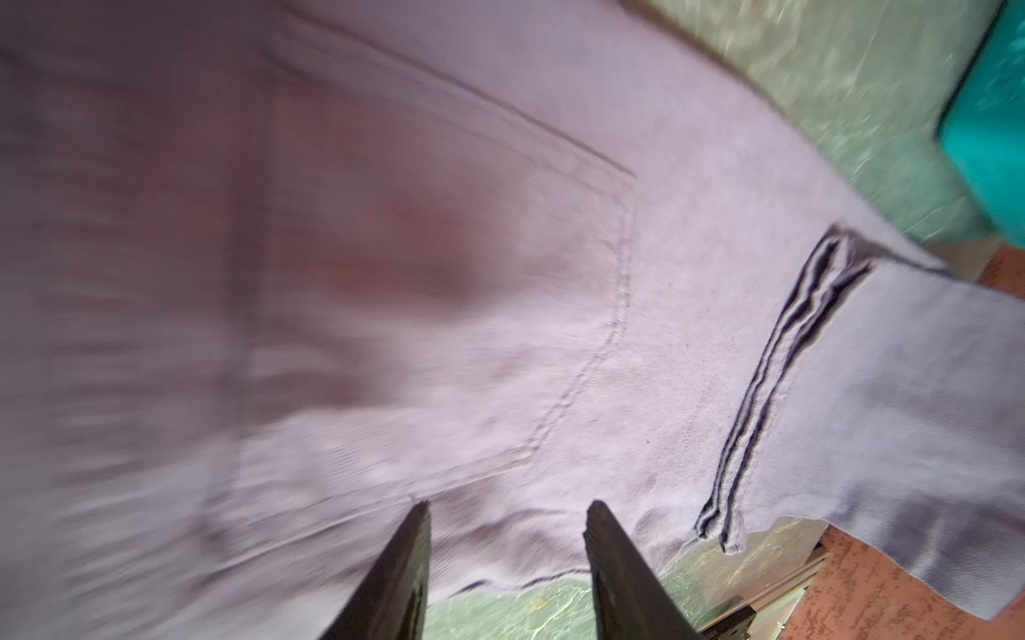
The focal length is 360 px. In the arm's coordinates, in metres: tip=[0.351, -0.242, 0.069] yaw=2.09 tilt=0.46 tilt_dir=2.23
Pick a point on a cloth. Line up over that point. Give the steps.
Cloth: at (403, 252)
Where the gripper would land: (441, 402)
Error right in the picture ≈ -0.008 m
Error up in the picture ≈ 0.056 m
Picture right, in the arm's axes = (cos(yaw), sin(yaw)) = (cos(2.09), sin(2.09)) = (-0.496, 0.868)
Picture up, in the arm's axes = (-sin(yaw), cos(yaw)) = (-0.868, -0.496)
Move = error right × picture right + error up × picture up = -0.008 × (-0.496, 0.868) + 0.056 × (-0.868, -0.496) = (-0.045, -0.035) m
Goal = tip + move = (0.351, -0.242) + (-0.045, -0.035) = (0.306, -0.277) m
Distance to move = √((-0.045)² + (-0.035)²) = 0.057 m
Lined up already (within 0.02 m)? 0.057 ≥ 0.02, so no
